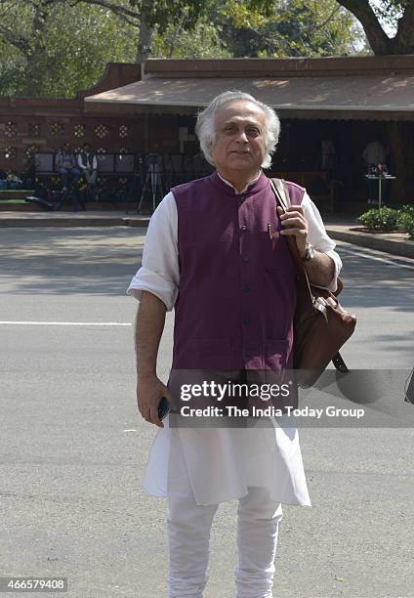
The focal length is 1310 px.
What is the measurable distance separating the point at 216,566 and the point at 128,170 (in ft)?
90.2

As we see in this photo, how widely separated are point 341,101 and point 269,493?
24328 millimetres

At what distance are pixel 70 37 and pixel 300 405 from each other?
46297mm

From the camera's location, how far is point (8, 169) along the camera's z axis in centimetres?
3297

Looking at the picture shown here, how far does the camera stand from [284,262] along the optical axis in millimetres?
4082

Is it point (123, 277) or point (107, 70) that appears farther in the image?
point (107, 70)

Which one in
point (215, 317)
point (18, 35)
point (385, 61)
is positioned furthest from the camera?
point (18, 35)

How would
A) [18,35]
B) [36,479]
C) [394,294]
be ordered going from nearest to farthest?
[36,479], [394,294], [18,35]

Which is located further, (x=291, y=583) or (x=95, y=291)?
(x=95, y=291)

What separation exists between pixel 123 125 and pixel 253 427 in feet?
95.2

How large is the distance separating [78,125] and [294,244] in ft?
94.7

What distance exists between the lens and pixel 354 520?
19.4 feet

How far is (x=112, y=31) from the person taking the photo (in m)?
50.5

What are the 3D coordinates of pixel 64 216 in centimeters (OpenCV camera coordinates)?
(-310, -180, 2859)

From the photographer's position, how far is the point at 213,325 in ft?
13.2

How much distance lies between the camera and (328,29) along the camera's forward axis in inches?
2041

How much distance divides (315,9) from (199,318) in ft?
147

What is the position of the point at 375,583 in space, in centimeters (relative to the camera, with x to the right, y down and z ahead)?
(65, 109, 502)

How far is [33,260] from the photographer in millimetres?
19500

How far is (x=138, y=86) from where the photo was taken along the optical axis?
30.5 meters

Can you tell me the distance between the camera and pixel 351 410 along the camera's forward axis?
8312 mm

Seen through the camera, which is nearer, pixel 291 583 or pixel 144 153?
pixel 291 583

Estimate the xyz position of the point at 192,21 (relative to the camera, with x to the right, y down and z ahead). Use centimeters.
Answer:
(-32, -631, 2973)
